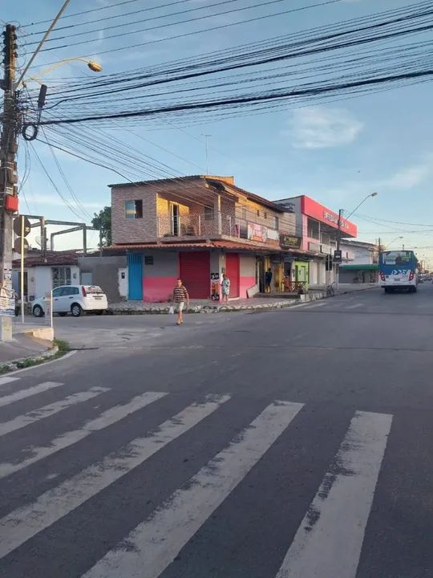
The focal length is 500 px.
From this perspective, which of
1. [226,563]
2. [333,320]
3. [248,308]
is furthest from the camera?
[248,308]

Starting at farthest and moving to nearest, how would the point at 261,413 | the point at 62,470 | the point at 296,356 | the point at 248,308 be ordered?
1. the point at 248,308
2. the point at 296,356
3. the point at 261,413
4. the point at 62,470

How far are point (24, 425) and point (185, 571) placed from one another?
358 centimetres

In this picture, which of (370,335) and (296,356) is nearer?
(296,356)

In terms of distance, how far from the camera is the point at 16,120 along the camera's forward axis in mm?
12531

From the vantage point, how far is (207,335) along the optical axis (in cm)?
1421

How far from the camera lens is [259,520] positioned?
11.4ft

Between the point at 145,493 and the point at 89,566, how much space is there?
99 cm

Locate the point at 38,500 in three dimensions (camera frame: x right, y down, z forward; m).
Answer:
(-1.37, 1.63, 3.84)

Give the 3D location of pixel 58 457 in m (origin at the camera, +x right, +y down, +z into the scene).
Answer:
(-1.50, 1.60, 4.74)

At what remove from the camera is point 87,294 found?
23500 millimetres

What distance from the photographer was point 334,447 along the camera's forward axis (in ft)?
16.0

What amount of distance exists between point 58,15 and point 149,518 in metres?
10.7

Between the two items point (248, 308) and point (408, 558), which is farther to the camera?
point (248, 308)

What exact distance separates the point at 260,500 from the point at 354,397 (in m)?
3.37

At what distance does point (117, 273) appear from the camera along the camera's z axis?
29.0 m

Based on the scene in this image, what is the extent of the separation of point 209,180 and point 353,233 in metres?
36.6

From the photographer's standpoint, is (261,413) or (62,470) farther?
(261,413)

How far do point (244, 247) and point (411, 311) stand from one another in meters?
9.72

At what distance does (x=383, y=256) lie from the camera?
3731 centimetres

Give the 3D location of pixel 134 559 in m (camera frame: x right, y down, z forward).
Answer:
(-0.50, 1.64, 3.02)

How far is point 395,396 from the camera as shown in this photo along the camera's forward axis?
680cm

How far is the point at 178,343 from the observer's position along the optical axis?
1276cm
